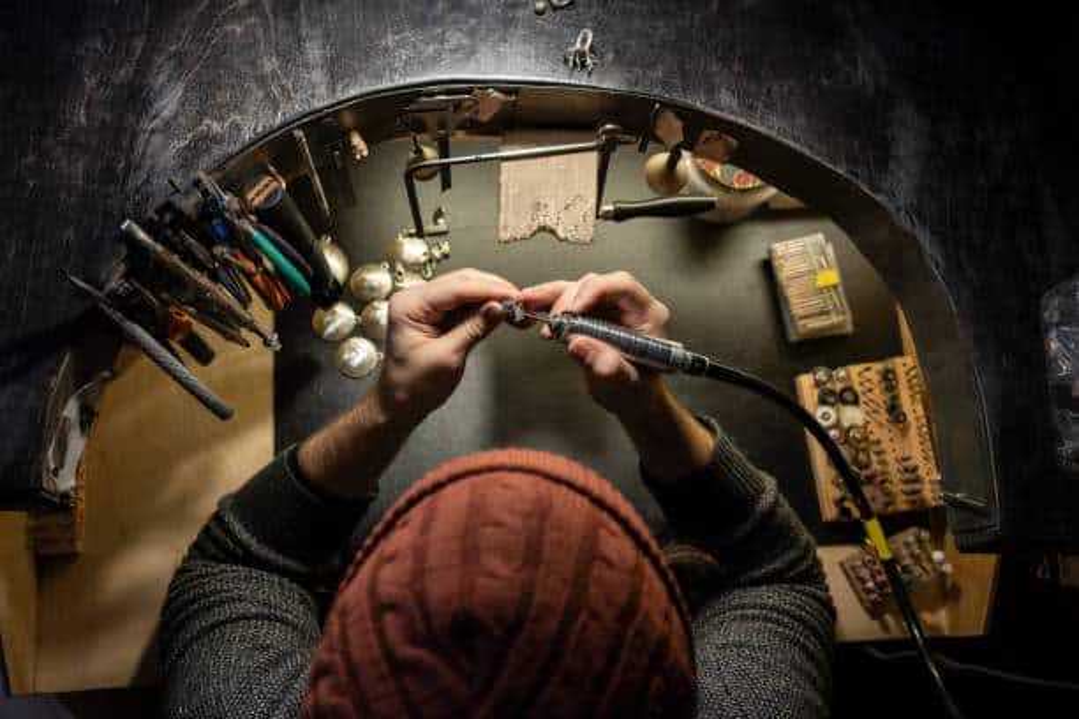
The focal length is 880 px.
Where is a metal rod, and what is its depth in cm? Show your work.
Pixel: (312, 173)
Edge pixels: (297, 131), (330, 219)
Size in the image = sqrt((330 - 297)**2 + (219 - 131)**2) = 94 px
Real size ~ 8.0 cm
Depth = focal length * real size / size in the image = 880 * 8.0 / 94 = 74.9 cm
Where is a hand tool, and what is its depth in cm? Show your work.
Pixel: (510, 155)
Edge pixels: (406, 189), (635, 140)
Size in the image = sqrt((635 - 406)**2 + (189 - 140)**2) = 234 px
Real size ~ 20.6 cm
Depth = focal length * real size / size in the image = 880 * 20.6 / 234 = 77.5 cm
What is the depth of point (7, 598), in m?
0.820
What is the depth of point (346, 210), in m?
0.950
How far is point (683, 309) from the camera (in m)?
0.966
